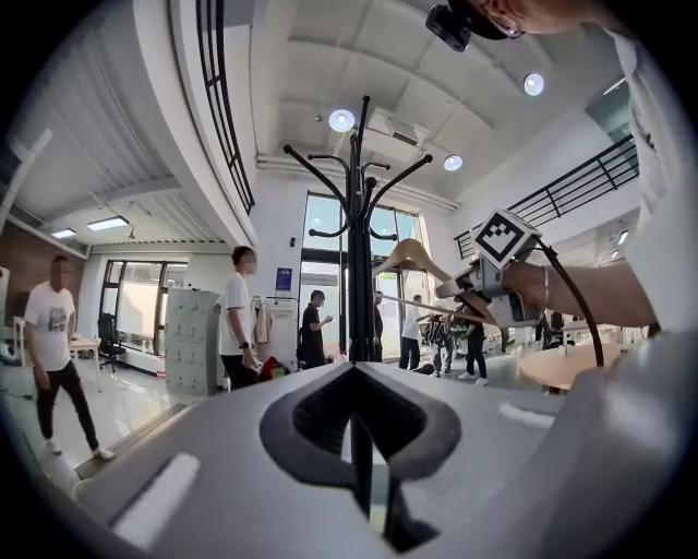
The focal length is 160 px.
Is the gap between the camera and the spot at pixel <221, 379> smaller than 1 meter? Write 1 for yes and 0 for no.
0

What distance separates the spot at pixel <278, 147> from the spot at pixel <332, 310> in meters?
4.4

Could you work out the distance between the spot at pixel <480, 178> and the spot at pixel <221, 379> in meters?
7.7

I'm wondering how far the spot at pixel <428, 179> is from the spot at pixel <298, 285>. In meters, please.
5.2

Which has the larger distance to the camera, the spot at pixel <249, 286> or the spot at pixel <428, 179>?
spot at pixel <428, 179>

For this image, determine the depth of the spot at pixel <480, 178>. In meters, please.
3.5

